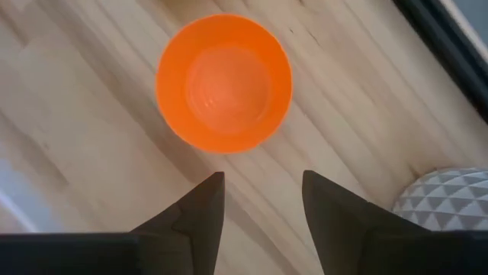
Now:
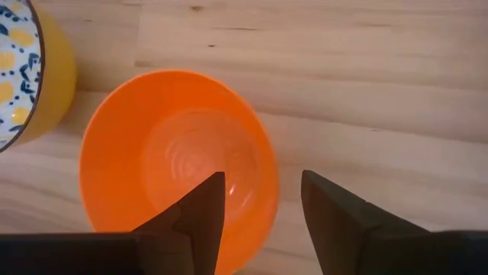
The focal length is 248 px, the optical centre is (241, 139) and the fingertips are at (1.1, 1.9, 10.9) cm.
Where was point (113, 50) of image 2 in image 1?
out of view
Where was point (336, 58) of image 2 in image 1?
[341, 95]
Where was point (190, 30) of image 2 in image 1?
[287, 9]
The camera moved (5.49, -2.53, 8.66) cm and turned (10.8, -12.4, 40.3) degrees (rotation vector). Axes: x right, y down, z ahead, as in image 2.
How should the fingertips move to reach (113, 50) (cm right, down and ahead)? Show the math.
Same point in image 1: out of view, so can't triangulate
Depth ≈ 19.2 cm
Right of the camera = (x - centre x) × depth / focal length = (113 - 241) × 19.2 / 248 = -9.9 cm
Down from the camera = (y - centre y) × depth / focal length = (50 - 139) × 19.2 / 248 = -6.9 cm
From the fingertips = (right, down, depth) - fingertips = (-9.9, -6.9, 19.2) - (1.1, 1.9, 10.9) = (-11.0, -8.8, 8.3) cm
Is that point where the fingertips would close? no
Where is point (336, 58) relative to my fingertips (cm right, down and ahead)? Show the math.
Same point in image 1: (341, 95)
Lens distortion: small
Corrected for the turn = (341, 95) rotated by (-10.8, 12.4, -40.3) degrees = (358, 61)
Shift in x = 358 - 336 = 22 px
Pixels from centre = 358 - 241 = 117 px
Depth = (focal length × move right - pixels from centre × move ahead) / shift = (248 × 5.49 - 117 × 8.66) / 22 = (1361.52 - 1013.22) / 22 = 348.3 / 22 = 15.8 cm
Right of the camera = (x - centre x) × depth / focal length = (336 - 241) × 15.8 / 248 = 6.1 cm
Down from the camera = (y - centre y) × depth / focal length = (58 - 139) × 15.8 / 248 = -5.2 cm
From the fingertips = (right, down, depth) - fingertips = (6.1, -5.2, 15.8) - (1.1, 1.9, 10.9) = (5.0, -7.1, 4.9) cm
Is that point where the fingertips would close? no
